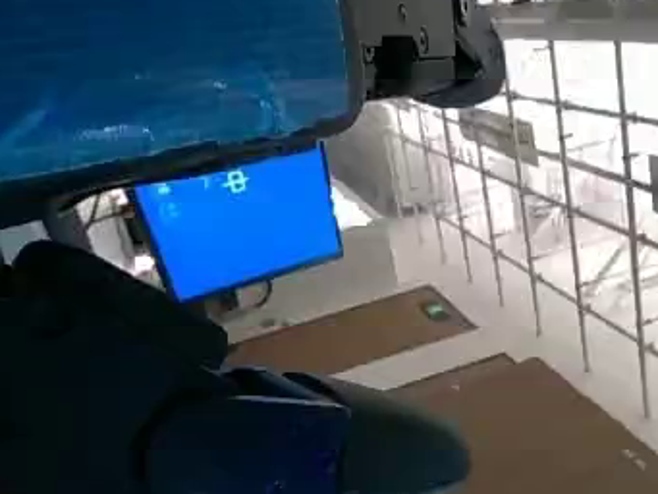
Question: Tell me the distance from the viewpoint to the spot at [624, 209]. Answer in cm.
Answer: It's 365.8 centimeters away.

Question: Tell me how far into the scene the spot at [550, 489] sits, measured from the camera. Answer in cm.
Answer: Estimated at 275.1 centimeters.

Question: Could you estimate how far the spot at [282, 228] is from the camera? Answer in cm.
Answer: Looks like 139.9 centimeters.

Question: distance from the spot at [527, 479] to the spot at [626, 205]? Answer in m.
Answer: Around 1.515 meters, point to point.

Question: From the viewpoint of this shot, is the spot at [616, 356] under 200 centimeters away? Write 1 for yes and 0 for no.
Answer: 0

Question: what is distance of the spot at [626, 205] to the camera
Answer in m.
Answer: 3.618 meters from the camera.

